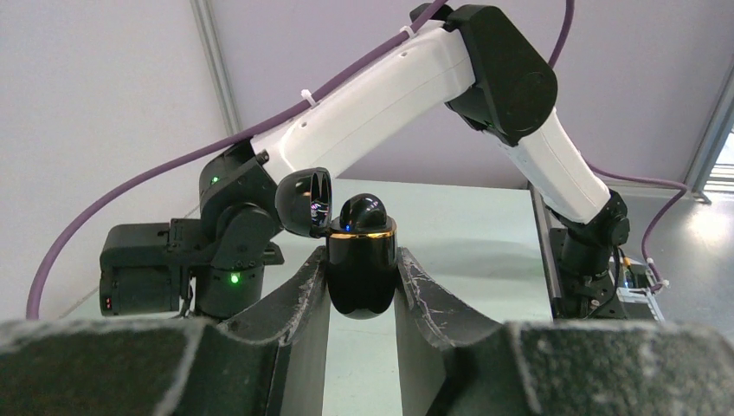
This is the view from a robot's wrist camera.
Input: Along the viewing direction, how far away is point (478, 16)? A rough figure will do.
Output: roughly 26 cm
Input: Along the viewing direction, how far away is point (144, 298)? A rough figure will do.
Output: roughly 28 cm
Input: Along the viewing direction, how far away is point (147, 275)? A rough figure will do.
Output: roughly 28 cm
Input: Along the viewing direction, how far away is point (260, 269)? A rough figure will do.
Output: roughly 31 cm
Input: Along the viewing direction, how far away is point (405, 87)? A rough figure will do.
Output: roughly 28 cm
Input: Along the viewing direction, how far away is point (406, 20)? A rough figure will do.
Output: roughly 73 cm
